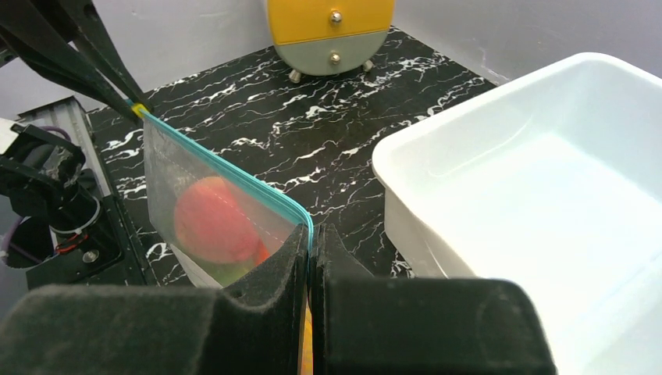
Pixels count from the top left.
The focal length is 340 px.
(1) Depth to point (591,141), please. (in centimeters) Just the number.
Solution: 53.0
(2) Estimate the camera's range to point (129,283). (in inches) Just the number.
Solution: 16.9
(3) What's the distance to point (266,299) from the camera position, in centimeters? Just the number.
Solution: 6.6
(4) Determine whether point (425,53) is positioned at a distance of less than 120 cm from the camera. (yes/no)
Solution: yes
